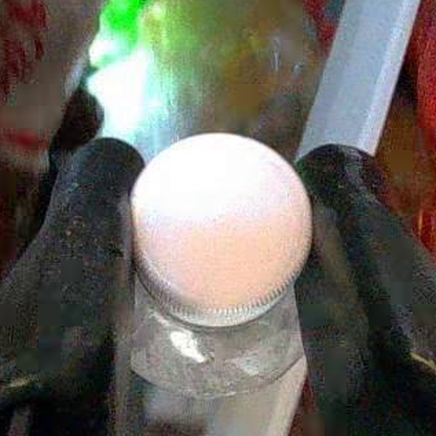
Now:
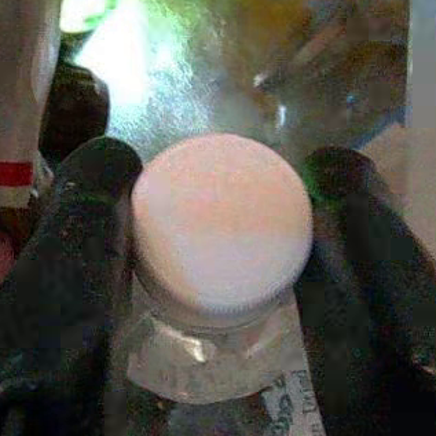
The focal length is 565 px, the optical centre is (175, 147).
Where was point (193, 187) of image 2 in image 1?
moved
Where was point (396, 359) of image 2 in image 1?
on the gripper
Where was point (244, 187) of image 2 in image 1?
moved
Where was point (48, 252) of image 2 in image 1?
on the gripper
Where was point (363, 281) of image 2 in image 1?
on the gripper
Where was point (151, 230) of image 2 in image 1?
moved
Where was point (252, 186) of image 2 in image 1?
moved
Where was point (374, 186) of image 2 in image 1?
on the gripper
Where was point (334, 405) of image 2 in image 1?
on the gripper
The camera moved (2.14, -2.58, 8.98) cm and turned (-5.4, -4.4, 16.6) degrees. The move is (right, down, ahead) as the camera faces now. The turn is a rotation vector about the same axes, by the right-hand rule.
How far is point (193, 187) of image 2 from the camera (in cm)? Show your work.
Same point in image 1: it moved, so can't triangulate
Depth by eye ≈ 8.4 cm
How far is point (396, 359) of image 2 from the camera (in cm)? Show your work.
Same point in image 1: it moves with the camera, so can't triangulate
Depth by eye ≈ 6.0 cm
